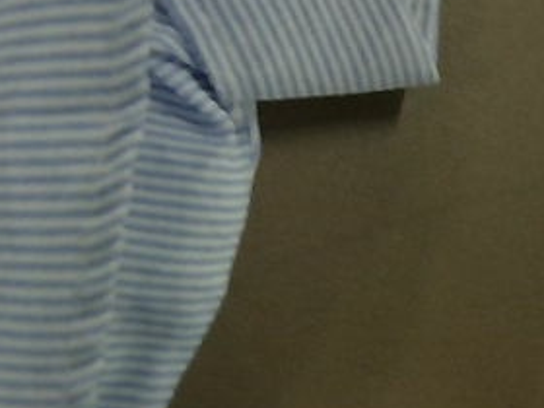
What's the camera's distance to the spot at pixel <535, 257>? around 196 millimeters
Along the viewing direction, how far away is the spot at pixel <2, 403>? around 156 millimeters
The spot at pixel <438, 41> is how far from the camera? around 194 millimeters
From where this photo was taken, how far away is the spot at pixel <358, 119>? around 193 millimeters
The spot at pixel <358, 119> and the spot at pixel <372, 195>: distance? around 17 millimeters
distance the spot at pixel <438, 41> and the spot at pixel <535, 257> around 52 millimeters
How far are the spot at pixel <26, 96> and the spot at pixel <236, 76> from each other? around 39 millimeters
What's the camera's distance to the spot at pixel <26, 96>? around 162 millimeters
